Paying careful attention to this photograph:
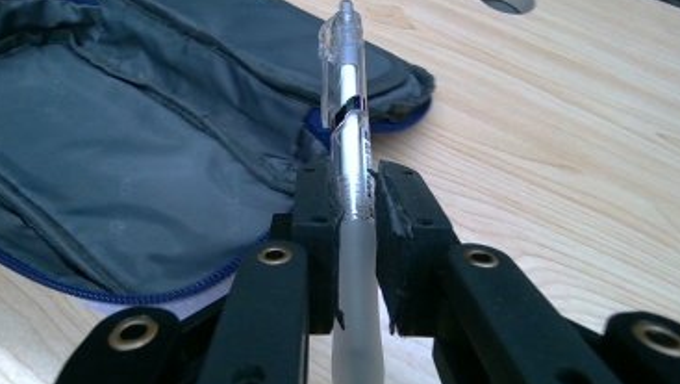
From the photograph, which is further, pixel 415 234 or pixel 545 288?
pixel 545 288

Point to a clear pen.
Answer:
(349, 134)

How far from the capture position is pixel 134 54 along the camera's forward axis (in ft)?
0.75

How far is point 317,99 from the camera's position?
182 mm

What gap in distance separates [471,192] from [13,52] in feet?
0.89

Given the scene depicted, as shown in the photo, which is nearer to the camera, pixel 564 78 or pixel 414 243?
pixel 414 243

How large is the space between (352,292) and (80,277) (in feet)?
0.43

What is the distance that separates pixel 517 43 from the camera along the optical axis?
296mm

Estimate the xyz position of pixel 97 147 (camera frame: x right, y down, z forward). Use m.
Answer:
(-0.122, -0.022, 0.195)

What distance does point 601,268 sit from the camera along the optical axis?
0.678 feet

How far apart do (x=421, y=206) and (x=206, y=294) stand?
66 mm

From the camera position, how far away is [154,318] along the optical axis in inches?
2.35

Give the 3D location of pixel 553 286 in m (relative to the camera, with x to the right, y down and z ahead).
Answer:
(0.102, 0.045, 0.198)

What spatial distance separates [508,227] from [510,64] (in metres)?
0.13

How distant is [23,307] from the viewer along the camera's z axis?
0.16 meters

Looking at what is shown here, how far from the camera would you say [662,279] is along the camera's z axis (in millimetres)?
208

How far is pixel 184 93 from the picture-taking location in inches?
8.56

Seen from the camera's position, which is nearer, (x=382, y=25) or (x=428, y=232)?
(x=428, y=232)
